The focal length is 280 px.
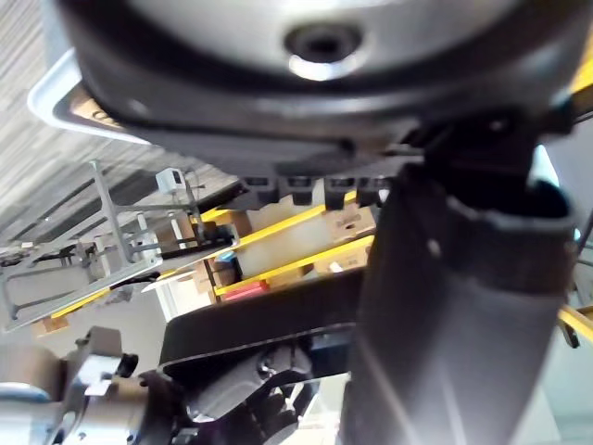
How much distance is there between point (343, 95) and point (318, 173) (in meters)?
0.02

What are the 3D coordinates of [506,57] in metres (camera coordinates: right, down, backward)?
(0.028, -0.025, -0.039)

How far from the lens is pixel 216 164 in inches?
2.62

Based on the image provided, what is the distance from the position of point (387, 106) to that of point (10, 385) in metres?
0.28

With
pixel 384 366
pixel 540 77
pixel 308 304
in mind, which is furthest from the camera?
pixel 308 304

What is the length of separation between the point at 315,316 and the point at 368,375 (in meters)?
0.10

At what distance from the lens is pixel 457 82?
4.2cm

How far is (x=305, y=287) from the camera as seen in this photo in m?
0.17

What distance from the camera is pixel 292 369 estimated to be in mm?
166

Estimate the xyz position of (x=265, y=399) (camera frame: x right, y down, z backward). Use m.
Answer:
(-0.035, 0.127, -0.221)

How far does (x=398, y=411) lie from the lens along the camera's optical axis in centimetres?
5.9

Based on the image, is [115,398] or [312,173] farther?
[115,398]

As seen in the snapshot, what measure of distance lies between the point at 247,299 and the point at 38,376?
0.519 feet

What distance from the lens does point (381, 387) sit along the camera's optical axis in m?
0.06

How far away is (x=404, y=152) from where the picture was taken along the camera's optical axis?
0.05 metres

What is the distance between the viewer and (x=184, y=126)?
5.0 cm

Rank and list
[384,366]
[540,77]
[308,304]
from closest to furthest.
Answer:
[540,77]
[384,366]
[308,304]

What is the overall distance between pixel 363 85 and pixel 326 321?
135 mm

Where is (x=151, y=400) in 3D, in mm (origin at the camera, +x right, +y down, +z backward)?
(-117, 120, -206)

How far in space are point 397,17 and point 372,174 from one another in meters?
0.03

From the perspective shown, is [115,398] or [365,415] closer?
[365,415]

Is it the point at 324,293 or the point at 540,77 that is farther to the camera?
the point at 324,293

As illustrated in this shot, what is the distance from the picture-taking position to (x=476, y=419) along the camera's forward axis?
5.1cm
